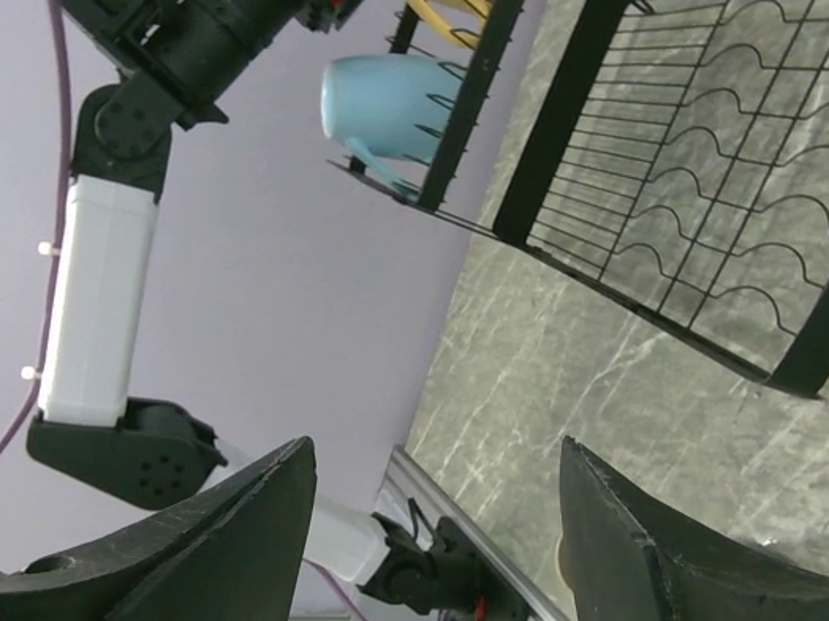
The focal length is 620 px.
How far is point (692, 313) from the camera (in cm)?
52.2
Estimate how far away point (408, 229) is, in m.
0.862
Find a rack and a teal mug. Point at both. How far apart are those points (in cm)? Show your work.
Rack: pixel (734, 166), depth ≈ 50.0 cm
Teal mug: pixel (386, 103), depth ≈ 46.5 cm
Offset across the image ≈ 28.0 cm
Depth offset = 50.0 − 46.5 = 3.5 cm
Total distance = √(offset across the image² + depth offset²) = √(28.0² + 3.5²) = 28.2 cm
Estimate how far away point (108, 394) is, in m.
0.452
